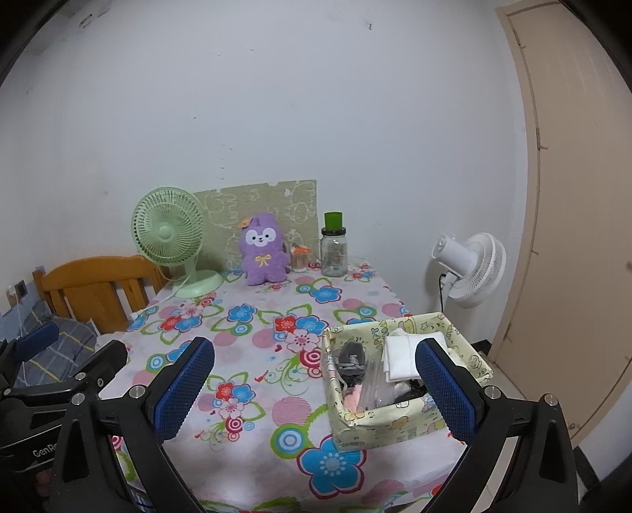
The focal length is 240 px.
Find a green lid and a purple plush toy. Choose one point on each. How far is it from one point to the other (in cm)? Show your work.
Green lid: at (332, 218), depth ≈ 67.6 cm
Purple plush toy: at (266, 261), depth ≈ 69.6 cm
Offset across the image ≈ 22.4 cm
Depth offset = 69.6 − 67.6 = 2.0 cm
Total distance = √(offset across the image² + depth offset²) = √(22.4² + 2.0²) = 22.5 cm
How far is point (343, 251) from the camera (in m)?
0.711
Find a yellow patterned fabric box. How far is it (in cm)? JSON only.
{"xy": [411, 419], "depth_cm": 20.8}
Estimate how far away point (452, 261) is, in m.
0.739
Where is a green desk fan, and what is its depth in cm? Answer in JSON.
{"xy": [168, 219], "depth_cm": 52.3}
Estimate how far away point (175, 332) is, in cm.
49.0
